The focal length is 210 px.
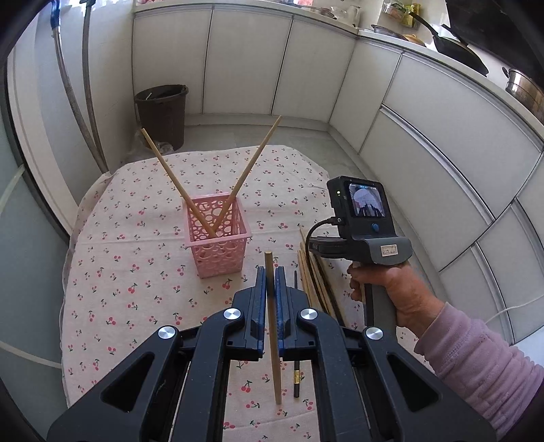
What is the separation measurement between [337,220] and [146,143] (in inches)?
36.28

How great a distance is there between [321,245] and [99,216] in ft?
1.38

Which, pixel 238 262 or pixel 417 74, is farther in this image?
pixel 417 74

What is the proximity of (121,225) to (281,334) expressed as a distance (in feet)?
1.26

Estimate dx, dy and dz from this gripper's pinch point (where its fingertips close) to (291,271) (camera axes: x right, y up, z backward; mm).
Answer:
(32, -46, -203)

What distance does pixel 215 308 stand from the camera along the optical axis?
0.27m

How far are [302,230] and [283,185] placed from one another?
118mm

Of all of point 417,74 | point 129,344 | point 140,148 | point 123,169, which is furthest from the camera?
point 140,148

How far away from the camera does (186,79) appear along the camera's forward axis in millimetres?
835

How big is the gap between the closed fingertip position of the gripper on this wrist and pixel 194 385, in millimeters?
95

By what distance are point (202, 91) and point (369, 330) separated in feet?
3.94

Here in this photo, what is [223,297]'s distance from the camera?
285mm

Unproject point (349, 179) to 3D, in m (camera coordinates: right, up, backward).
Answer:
(0.098, 0.054, -0.250)

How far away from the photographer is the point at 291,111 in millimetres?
1157

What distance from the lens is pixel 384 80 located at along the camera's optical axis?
72.6cm

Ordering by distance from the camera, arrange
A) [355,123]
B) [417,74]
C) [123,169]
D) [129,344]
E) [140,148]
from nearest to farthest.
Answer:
[129,344]
[123,169]
[417,74]
[140,148]
[355,123]

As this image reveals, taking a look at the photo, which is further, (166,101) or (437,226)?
(166,101)

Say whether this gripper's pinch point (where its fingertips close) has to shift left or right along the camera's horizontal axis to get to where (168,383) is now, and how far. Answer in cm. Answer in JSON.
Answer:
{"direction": "left", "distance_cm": 2.9}

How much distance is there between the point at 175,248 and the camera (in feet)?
1.04

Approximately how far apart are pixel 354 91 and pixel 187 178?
3.495ft

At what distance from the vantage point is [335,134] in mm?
1260

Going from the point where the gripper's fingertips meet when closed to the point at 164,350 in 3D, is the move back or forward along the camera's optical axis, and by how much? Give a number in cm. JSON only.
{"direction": "back", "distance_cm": 8.3}

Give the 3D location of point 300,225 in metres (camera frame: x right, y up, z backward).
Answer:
(0.055, -0.007, -0.399)

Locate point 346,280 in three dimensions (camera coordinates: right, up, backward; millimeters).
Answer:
(129, -101, -338)

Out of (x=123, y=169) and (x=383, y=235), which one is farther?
(x=123, y=169)

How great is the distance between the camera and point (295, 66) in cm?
91.2

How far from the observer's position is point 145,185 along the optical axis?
1.274ft
